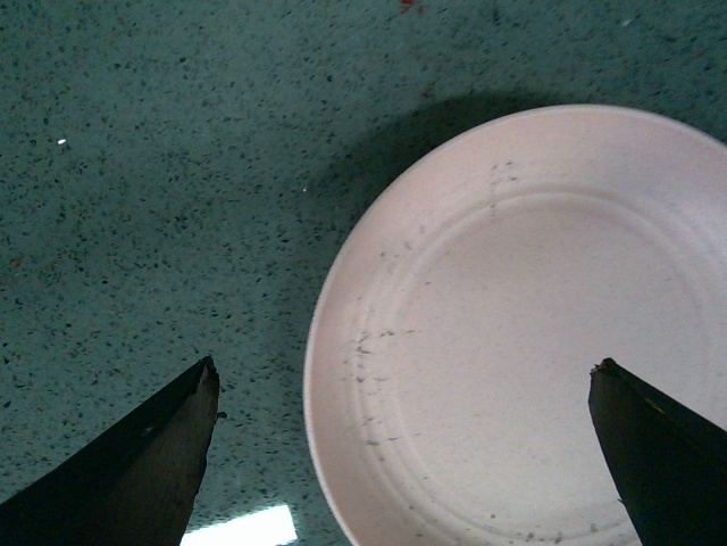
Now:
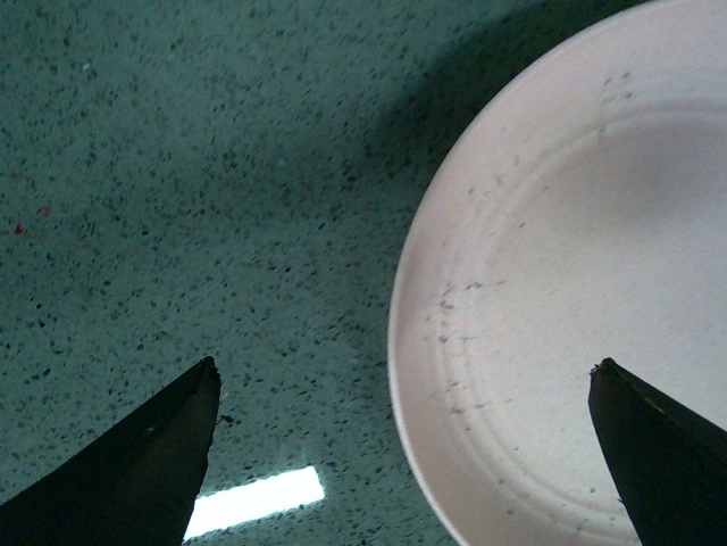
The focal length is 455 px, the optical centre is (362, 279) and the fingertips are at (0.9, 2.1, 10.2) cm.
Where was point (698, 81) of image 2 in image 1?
[568, 169]
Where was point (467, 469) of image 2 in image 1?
[379, 495]
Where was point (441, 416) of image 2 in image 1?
[357, 448]
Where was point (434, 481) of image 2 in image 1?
[345, 506]
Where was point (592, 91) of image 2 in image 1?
[483, 175]
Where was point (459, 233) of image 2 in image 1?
[373, 289]
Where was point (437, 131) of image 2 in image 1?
[358, 202]
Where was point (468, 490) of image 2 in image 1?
[379, 515]
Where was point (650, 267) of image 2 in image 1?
[535, 321]
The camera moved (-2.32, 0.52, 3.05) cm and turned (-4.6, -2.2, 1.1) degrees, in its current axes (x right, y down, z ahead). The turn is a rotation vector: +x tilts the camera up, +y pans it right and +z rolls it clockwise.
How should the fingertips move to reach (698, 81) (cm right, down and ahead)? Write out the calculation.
In image 1: (568, 169)
Lens distortion: small
Corrected for the turn = (568, 169) rotated by (4.6, 2.2, -1.1) degrees = (592, 123)
Shift in x = 592 - 698 = -106 px
Pixels from centre = 592 - 362 = 230 px
Depth = (focal length · move right - pixels from centre · move ahead) / shift = (455 · (-2.32) - 230 · 3.05) / (-106) = (-1055.6 - 701.5) / (-106) = -1757.1 / (-106) = 16.6 cm
Right of the camera ≈ 12.4 cm
Down from the camera ≈ -7.3 cm
From the fingertips = (right, down, depth) - fingertips = (12.4, -7.3, 16.6) - (0.9, 2.1, 10.2) = (11.5, -9.4, 6.4) cm
If I closed now, would that point be between the fingertips? no
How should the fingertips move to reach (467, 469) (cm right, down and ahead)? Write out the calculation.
In image 1: (379, 495)
Lens distortion: small
Corrected for the turn = (379, 495) rotated by (4.6, 2.2, -1.1) degrees = (399, 452)
Shift in x = 399 - 467 = -68 px
Pixels from centre = 399 - 362 = 37 px
Depth = (focal length · move right - pixels from centre · move ahead) / shift = (455 · (-2.32) - 37 · 3.05) / (-68) = (-1055.6 - 112.85) / (-68) = -1168.45 / (-68) = 17.2 cm
Right of the camera = (x - centre x) · depth / focal length = (467 - 362) · 17.2 / 455 = 4.0 cm
Down from the camera = (y - centre y) · depth / focal length = (469 - 279) · 17.2 / 455 = 7.2 cm
From the fingertips = (right, down, depth) - fingertips = (4.0, 7.2, 17.2) - (0.9, 2.1, 10.2) = (3.1, 5.1, 7.0) cm
If I closed now, would that point be between the fingertips? no
